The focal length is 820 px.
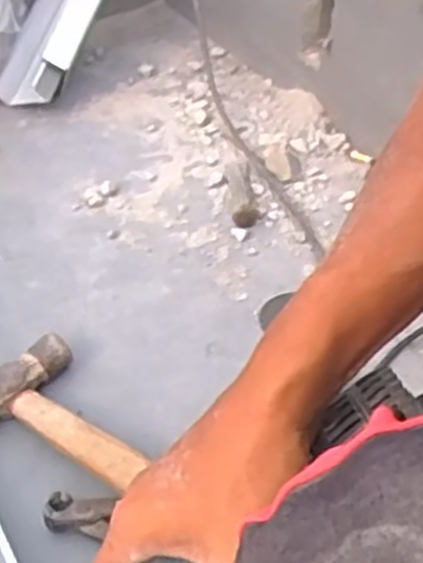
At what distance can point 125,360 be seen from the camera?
2.355 ft

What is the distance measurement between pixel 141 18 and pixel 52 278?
54.6 centimetres

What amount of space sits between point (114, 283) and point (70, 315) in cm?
5.5

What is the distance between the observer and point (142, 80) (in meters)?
1.07

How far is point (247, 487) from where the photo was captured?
35.2 cm

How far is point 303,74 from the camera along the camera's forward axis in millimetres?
989

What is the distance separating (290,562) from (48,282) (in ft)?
2.15

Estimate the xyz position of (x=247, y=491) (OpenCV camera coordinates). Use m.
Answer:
(0.016, 0.091, 0.352)

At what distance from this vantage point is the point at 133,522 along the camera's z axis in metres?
0.38

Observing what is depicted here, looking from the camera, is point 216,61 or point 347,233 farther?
point 216,61

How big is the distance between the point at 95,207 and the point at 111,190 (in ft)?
0.09

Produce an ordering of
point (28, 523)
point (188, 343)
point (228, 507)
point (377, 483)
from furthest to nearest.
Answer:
point (188, 343) → point (28, 523) → point (228, 507) → point (377, 483)

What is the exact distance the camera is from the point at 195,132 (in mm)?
972

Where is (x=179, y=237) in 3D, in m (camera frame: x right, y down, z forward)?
(-0.033, -0.046, 0.846)

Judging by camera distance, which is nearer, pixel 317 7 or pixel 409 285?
pixel 409 285

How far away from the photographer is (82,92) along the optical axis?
1.05 metres

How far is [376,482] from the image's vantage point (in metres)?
0.18

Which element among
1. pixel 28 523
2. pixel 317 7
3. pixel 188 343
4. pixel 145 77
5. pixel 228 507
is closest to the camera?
pixel 228 507

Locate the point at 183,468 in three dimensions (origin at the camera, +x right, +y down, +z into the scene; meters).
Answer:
(-0.013, 0.086, 0.371)

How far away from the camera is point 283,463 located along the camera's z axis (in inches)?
13.98

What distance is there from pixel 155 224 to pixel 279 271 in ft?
0.48

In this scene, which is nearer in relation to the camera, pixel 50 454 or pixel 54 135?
pixel 50 454

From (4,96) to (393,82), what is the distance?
0.47 meters
